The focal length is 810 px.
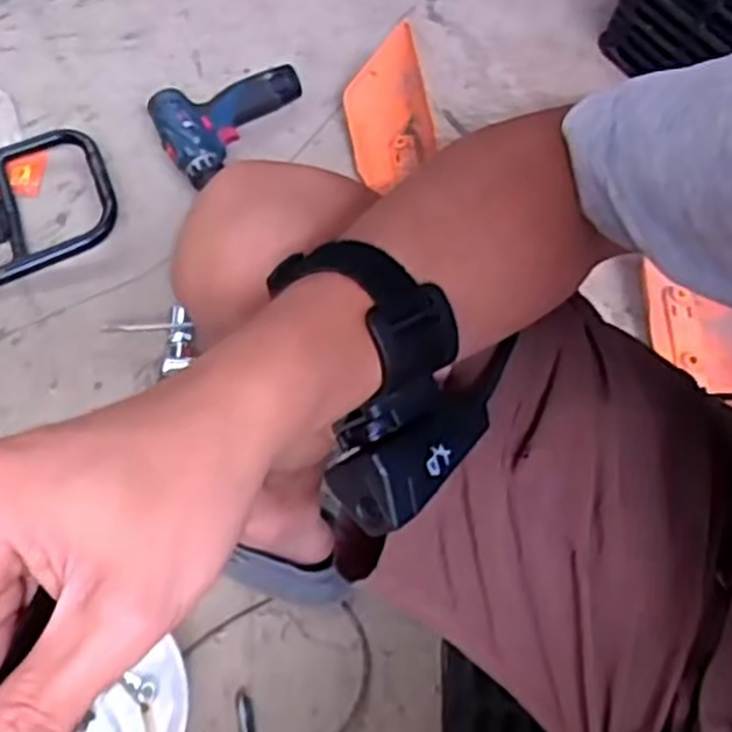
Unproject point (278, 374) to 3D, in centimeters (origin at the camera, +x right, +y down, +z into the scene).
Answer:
(-2.8, 0.2, 25.3)

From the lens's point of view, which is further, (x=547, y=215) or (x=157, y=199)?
(x=157, y=199)

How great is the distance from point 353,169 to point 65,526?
83.4 centimetres

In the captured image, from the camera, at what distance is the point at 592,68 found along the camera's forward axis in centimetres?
111.3

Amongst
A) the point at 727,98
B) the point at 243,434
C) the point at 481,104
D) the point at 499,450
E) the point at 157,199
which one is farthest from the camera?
the point at 481,104

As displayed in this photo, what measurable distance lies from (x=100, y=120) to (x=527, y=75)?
1.862ft

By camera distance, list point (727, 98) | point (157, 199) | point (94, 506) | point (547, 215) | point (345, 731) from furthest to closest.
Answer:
point (157, 199) > point (345, 731) > point (547, 215) > point (727, 98) > point (94, 506)

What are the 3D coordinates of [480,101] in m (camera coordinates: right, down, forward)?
(0.143, -0.345, 1.047)

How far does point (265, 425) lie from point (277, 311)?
0.149 feet

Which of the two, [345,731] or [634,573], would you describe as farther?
[345,731]

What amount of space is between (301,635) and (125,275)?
0.391 meters

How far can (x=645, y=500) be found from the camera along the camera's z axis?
15.67 inches

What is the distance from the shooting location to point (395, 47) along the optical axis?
0.955 m

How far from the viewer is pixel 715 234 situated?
305mm

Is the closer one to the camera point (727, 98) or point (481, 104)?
point (727, 98)

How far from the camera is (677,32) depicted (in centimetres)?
101.3

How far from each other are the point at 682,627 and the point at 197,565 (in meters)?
0.268

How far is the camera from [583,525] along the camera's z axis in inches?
15.54

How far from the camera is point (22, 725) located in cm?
20.8

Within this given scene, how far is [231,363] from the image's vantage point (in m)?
0.254

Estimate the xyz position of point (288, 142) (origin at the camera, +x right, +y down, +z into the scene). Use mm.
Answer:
(-98, -275, 966)

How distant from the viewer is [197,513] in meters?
0.233

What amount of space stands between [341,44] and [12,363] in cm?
60.4
